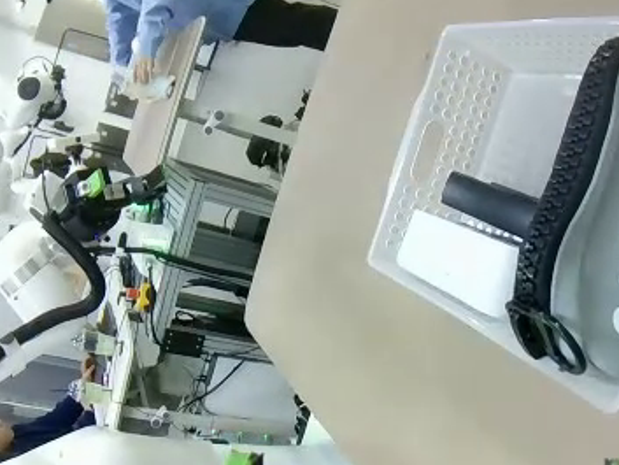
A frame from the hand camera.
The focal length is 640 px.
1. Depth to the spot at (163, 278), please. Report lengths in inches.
81.9 in
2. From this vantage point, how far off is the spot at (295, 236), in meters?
0.874 m
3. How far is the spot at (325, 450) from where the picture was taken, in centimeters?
87.7 cm
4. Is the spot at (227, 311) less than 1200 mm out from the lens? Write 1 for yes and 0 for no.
0
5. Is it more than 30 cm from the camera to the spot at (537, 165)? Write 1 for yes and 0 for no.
1
